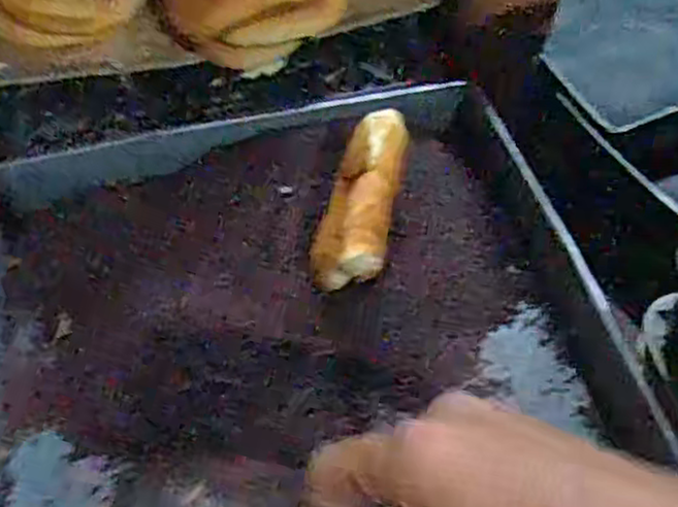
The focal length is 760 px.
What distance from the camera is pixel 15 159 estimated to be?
25.29 inches

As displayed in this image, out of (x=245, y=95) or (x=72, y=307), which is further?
(x=245, y=95)

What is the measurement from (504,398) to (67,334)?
34.2 cm

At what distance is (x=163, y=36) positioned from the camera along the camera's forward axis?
0.717 m

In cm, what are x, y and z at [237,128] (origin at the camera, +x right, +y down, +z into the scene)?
(-9.5, -11.8, 72.8)

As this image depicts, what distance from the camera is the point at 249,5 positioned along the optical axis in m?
0.738

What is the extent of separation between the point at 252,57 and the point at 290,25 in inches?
1.91

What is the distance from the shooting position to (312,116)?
2.402 feet

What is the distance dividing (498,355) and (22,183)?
41.1cm

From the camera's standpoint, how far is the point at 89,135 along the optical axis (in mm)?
682

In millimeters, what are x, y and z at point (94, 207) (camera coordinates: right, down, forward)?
(-208, -39, 659)

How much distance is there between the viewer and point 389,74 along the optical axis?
2.518 ft

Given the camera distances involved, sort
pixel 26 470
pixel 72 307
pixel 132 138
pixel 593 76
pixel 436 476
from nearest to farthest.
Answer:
pixel 436 476 < pixel 26 470 < pixel 72 307 < pixel 132 138 < pixel 593 76

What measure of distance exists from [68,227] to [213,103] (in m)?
0.183

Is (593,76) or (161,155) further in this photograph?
(593,76)

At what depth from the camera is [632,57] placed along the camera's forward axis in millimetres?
1081

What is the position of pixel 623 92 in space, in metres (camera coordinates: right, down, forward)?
(0.413, -0.234, 1.099)

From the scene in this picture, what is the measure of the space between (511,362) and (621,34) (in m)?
0.684

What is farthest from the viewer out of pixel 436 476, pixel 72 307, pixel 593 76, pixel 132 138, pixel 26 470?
pixel 593 76

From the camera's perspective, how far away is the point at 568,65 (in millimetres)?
1121

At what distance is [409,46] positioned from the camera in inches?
30.21

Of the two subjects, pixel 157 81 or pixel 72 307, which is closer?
pixel 72 307

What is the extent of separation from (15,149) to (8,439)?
243 millimetres
